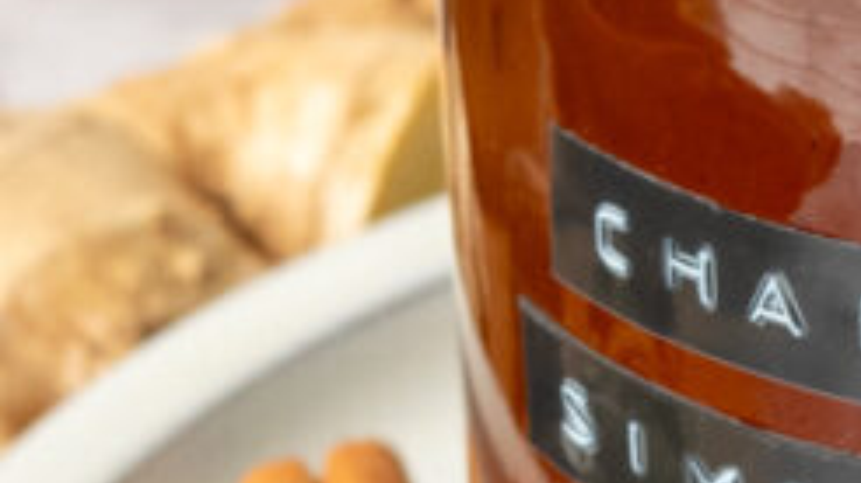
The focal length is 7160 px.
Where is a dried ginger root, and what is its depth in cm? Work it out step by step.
Location: (299, 127)
Endpoints: (117, 113), (439, 124)
Apparent size = sqrt((439 - 117)^2 + (124 - 113)^2) = 322 px
True size ≈ 2.1 cm
Distance from the camera = focal length * true size / apparent size = 7160 * 2.1 / 322 = 46.7 cm
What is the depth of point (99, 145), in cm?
46.6
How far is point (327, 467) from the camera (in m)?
0.414
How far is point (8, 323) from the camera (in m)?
0.452
